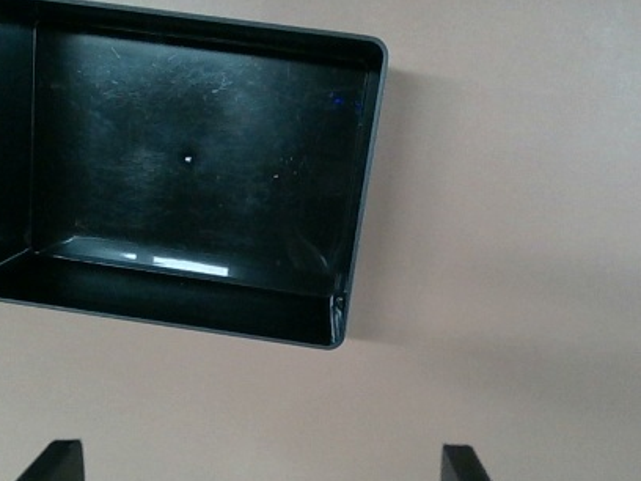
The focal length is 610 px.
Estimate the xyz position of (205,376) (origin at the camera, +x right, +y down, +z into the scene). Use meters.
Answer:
(-0.116, 0.137, 0.609)

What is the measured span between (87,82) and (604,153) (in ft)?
1.54

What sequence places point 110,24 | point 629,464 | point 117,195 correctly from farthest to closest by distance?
point 629,464
point 117,195
point 110,24

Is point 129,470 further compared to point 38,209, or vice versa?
point 129,470

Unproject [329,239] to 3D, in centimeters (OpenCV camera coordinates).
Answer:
(0.8, -0.1, 56.9)

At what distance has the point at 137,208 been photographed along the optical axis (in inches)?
22.52

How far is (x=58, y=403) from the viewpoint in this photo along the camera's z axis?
0.62m

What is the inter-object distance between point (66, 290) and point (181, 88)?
20.4 cm

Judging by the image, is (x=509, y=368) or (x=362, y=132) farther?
(x=509, y=368)

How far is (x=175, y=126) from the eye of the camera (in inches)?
21.76

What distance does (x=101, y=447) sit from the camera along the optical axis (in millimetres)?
634

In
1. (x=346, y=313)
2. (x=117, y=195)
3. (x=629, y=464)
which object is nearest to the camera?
(x=346, y=313)

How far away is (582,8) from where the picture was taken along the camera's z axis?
0.52m

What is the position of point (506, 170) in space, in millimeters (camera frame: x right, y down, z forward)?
(167, -63, 548)

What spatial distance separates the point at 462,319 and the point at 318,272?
145mm

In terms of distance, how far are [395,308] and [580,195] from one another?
0.20m

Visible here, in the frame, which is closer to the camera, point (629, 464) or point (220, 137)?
point (220, 137)

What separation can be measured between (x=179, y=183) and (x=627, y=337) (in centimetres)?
44.6

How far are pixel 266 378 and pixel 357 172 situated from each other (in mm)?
224

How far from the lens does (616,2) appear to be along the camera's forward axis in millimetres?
512

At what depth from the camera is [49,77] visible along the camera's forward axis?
54.8 cm

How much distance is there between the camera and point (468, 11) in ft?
1.70

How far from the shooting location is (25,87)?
1.775 feet
